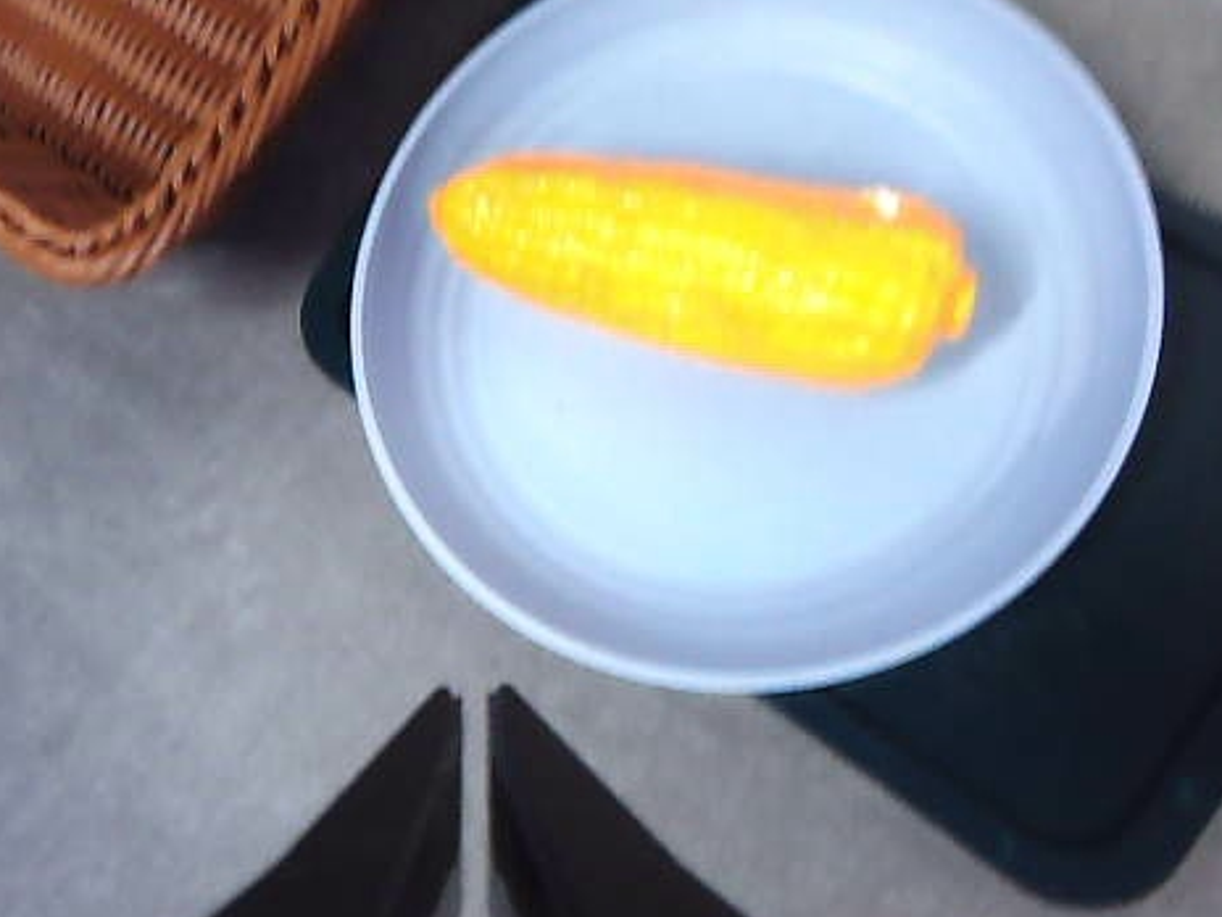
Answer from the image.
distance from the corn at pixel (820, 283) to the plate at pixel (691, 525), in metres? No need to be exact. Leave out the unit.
0.07
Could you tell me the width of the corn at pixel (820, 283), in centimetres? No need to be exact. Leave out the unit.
4
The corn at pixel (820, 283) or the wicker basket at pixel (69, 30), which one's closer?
corn
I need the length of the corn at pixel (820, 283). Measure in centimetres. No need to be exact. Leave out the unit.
13
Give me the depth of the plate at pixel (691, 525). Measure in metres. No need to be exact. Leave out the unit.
0.31
